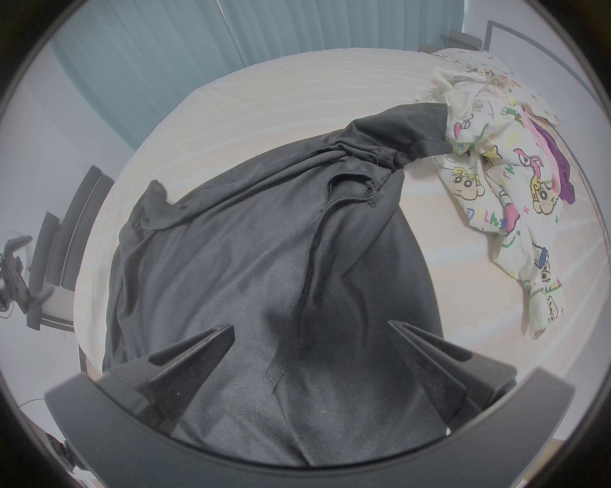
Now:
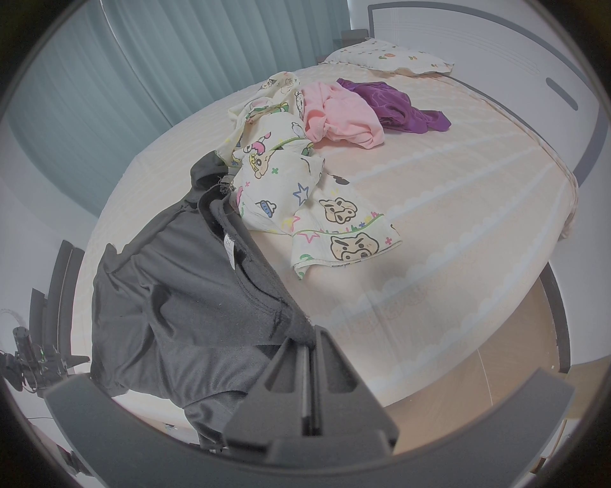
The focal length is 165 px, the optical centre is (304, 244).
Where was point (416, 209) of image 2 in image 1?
out of view
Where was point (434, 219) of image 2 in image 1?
out of view
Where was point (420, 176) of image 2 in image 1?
out of view
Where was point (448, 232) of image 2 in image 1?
out of view
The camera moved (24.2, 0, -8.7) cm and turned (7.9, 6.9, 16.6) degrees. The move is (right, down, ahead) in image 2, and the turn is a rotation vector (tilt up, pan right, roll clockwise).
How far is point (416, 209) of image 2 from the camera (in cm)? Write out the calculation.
Match in image 1: out of view, so can't triangulate
Estimated depth ≈ 18.3 cm
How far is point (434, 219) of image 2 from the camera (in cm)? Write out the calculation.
Match in image 1: out of view, so can't triangulate
Estimated depth ≈ 17.2 cm
